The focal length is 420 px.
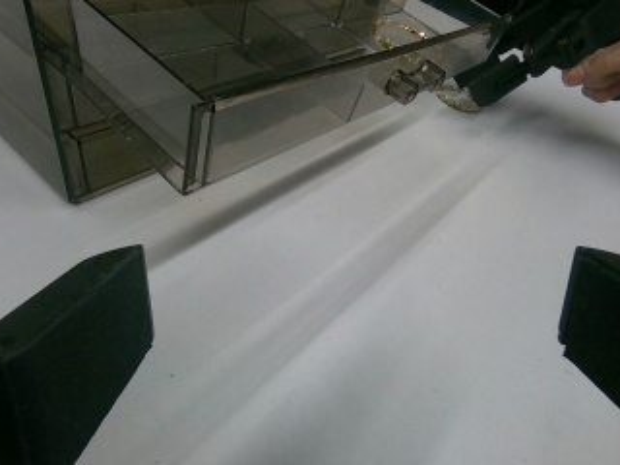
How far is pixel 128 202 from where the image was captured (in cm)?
20.6

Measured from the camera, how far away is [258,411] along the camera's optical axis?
0.153 m

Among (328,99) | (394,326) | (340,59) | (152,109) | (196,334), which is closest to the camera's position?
(152,109)

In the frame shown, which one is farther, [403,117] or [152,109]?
[403,117]

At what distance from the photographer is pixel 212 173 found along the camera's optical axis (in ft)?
0.407

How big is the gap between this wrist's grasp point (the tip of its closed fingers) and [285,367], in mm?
74

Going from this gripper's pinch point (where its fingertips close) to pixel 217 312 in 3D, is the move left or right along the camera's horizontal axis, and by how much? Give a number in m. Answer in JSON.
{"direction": "left", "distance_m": 0.050}

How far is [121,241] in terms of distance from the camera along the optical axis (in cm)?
19.0

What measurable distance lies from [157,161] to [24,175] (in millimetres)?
120

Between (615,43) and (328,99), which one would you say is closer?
(328,99)

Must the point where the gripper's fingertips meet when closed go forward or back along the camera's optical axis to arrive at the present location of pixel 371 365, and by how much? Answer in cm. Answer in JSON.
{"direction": "forward", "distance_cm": 6.3}

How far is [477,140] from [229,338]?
260mm

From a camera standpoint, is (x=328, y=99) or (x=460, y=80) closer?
(x=328, y=99)

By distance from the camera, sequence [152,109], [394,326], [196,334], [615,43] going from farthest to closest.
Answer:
[615,43]
[394,326]
[196,334]
[152,109]

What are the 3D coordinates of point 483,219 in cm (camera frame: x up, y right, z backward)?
(0.8, 11.0, -26.4)

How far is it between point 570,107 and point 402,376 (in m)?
0.392

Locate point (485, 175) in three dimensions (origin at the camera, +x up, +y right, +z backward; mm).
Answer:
(41, 127, -301)

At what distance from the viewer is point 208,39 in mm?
196

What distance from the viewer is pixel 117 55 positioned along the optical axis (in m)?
0.122

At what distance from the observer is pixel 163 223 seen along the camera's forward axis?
0.202 metres

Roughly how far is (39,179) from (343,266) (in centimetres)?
15.2

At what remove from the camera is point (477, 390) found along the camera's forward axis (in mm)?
179

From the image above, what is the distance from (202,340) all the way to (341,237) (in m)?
0.091

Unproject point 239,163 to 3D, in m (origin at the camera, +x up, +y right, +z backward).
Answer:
(0.021, -0.022, -0.131)

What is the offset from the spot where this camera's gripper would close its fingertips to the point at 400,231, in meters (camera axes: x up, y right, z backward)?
(0.008, 0.039, -0.124)

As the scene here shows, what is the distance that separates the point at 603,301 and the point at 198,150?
0.319ft

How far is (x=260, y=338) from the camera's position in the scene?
173 mm
